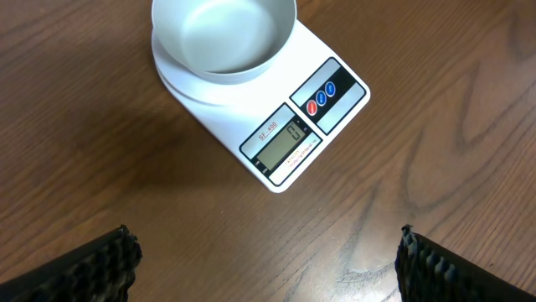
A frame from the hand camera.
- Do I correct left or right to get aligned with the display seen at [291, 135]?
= right
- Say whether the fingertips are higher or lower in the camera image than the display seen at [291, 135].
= lower
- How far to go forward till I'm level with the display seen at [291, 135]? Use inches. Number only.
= 7.1
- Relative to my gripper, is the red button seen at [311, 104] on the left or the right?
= right
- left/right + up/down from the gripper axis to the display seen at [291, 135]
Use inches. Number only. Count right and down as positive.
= (0.8, 1.3)
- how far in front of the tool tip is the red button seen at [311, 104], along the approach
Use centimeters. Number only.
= 20.2
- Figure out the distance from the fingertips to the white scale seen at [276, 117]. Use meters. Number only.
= 0.190
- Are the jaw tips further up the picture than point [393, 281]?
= yes
